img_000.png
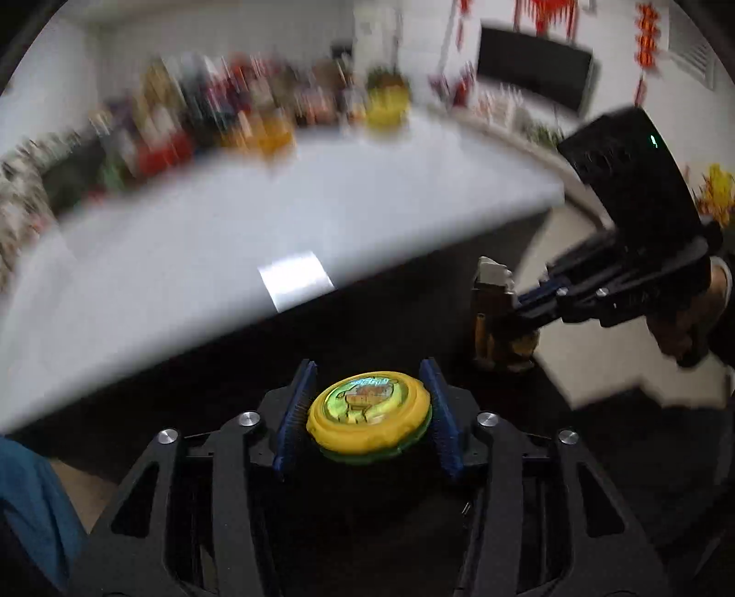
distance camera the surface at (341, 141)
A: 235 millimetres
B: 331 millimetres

B: 331 millimetres

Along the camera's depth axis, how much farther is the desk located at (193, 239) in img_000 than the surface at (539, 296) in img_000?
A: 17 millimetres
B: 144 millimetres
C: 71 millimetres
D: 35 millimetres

D: 35 millimetres

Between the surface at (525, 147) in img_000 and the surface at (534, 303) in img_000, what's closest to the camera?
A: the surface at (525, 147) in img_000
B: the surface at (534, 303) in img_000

B: the surface at (534, 303) in img_000

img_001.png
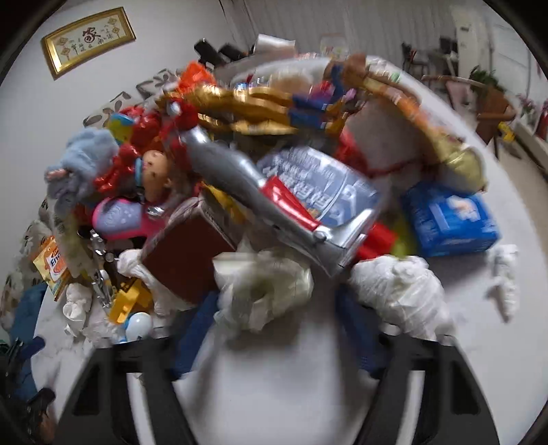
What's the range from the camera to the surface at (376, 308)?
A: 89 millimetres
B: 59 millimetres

A: 89 millimetres

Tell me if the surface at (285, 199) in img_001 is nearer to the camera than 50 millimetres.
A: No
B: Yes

A: No

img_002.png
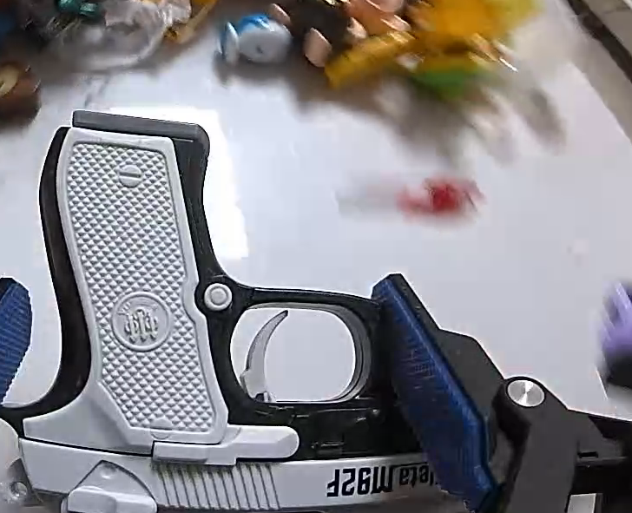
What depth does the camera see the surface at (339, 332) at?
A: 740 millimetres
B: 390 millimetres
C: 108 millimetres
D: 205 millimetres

D: 205 millimetres

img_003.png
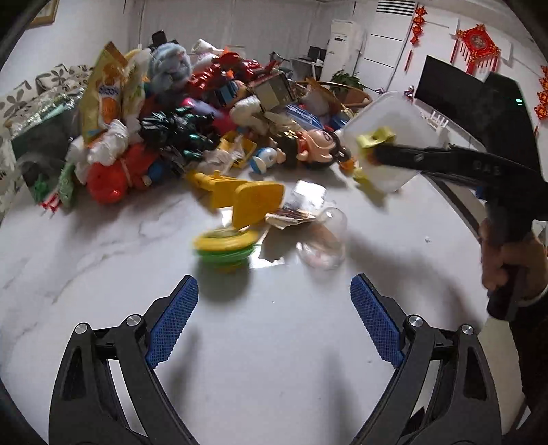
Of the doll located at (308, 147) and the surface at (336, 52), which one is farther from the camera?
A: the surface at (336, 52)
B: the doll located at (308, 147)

A: the surface at (336, 52)

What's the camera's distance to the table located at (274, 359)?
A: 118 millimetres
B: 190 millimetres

A: 118 millimetres

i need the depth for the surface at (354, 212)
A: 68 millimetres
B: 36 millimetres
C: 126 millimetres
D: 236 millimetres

D: 236 millimetres

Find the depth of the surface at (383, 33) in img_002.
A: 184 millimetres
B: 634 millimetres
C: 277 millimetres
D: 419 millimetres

C: 277 millimetres

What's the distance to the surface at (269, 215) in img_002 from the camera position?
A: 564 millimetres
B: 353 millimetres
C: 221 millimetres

C: 221 millimetres

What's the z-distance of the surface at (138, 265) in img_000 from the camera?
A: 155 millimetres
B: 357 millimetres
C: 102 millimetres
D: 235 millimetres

A: 155 millimetres

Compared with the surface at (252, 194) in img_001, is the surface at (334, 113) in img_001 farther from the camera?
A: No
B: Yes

B: Yes

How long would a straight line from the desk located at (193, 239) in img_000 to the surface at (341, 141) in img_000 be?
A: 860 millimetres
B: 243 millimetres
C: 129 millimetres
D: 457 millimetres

B: 243 millimetres

